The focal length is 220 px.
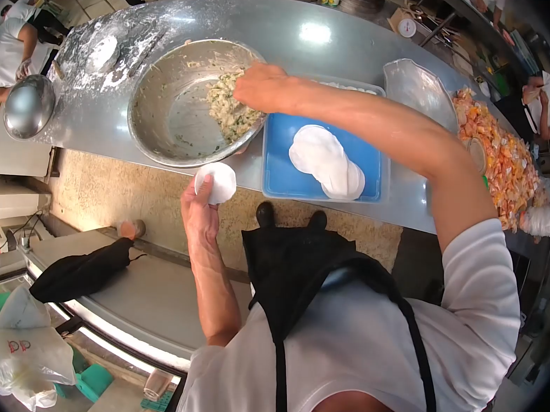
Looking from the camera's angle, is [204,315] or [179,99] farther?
[179,99]

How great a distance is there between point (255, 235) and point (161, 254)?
32.59 inches

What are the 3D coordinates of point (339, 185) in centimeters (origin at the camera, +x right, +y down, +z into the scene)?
(14.5, -4.5, 46.9)

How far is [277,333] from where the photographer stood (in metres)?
0.226

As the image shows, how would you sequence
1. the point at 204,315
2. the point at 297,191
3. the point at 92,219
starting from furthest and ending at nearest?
the point at 92,219, the point at 297,191, the point at 204,315

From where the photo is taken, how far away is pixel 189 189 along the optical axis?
1.247ft

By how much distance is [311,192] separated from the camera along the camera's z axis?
0.488m

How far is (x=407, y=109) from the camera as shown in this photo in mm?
199

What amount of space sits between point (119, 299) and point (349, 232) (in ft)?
4.703

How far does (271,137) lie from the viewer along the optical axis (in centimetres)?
48.2

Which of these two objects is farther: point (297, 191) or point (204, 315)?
point (297, 191)

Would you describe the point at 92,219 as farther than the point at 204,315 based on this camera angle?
Yes

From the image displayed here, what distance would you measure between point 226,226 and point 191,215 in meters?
1.057

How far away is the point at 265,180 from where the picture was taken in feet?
1.600

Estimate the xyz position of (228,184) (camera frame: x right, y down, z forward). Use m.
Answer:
(-0.085, -0.040, 0.390)

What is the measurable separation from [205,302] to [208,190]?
0.715 feet

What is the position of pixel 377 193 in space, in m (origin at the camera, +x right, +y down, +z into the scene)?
(0.256, -0.029, 0.492)

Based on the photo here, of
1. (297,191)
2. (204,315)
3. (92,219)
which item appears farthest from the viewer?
(92,219)

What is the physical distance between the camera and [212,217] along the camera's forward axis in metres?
0.388

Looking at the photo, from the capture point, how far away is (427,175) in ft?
0.711

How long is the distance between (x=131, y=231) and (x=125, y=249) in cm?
41.1

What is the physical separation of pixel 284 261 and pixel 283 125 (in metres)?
0.315

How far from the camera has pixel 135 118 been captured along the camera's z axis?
1.258 feet
